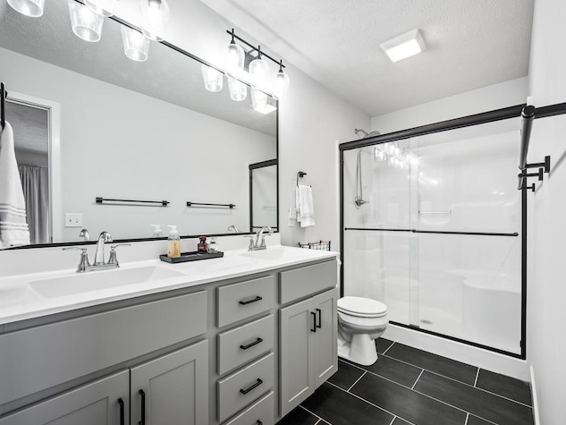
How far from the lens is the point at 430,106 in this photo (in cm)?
301

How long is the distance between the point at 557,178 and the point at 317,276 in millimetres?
1158

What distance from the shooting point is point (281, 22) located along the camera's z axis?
186cm

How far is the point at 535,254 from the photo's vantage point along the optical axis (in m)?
1.52

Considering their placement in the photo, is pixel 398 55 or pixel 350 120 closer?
pixel 398 55

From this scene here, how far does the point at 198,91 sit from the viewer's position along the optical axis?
1.68 metres

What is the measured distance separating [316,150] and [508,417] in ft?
7.39

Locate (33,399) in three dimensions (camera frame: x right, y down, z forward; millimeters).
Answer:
(-672, 504, 712)

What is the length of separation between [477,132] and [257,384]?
2.70 m

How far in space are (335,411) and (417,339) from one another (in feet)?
3.83

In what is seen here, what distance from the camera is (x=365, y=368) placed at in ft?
6.57

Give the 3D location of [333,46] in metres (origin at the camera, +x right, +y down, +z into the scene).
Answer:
(0.41, -1.31, 2.11)

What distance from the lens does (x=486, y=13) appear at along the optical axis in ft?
5.74

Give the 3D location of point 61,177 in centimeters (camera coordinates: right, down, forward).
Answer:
(-98, -15, 116)

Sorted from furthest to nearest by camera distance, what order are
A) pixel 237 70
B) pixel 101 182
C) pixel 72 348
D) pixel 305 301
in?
1. pixel 237 70
2. pixel 305 301
3. pixel 101 182
4. pixel 72 348

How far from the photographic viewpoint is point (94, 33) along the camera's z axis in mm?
1255

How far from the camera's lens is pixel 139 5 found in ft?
4.36

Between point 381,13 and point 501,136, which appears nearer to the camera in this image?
point 381,13

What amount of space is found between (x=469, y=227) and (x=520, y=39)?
1.48 metres

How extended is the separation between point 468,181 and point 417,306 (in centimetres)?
125

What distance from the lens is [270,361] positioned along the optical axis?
1.33 m

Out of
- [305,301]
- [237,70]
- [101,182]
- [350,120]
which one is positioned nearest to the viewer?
[101,182]

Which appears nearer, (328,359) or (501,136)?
(328,359)
